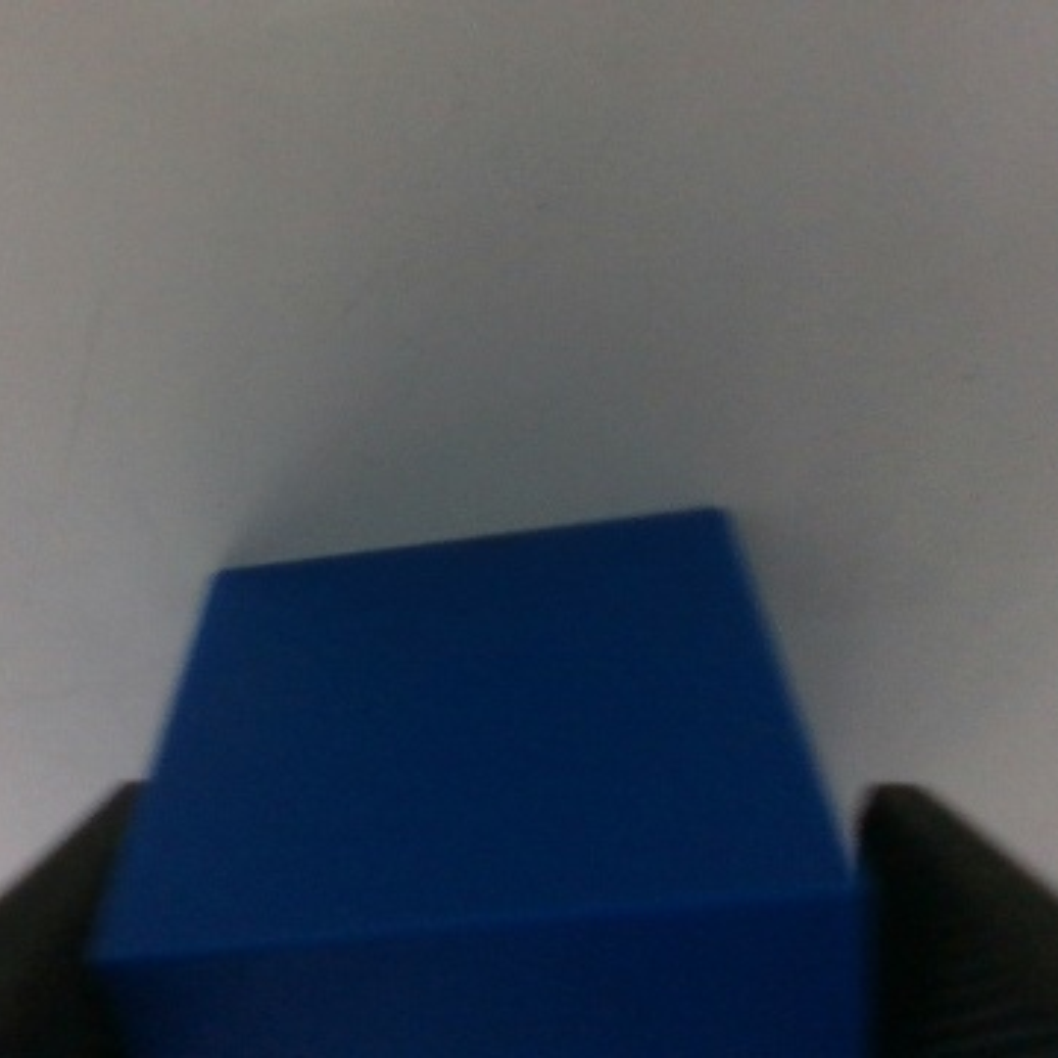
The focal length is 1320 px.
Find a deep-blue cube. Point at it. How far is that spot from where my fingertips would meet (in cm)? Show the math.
Where the fingertips would meet: pixel (506, 894), depth: about 11.9 cm
Deep-blue cube: pixel (486, 853), depth: about 8.7 cm
Ahead = object depth - fingertip depth = 8.7 - 11.9 = -3.2 cm
Right of the fingertips: about -0.3 cm
Down from the fingertips: about -1.1 cm
Straight-line distance = sqrt(ahead^2 + right^2 + down^2) = sqrt((-3.2)^2 + (-0.3)^2 + (-1.1)^2) = 3.4 cm
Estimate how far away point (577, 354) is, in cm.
11.9
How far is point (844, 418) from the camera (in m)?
0.12
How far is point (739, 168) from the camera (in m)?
0.11
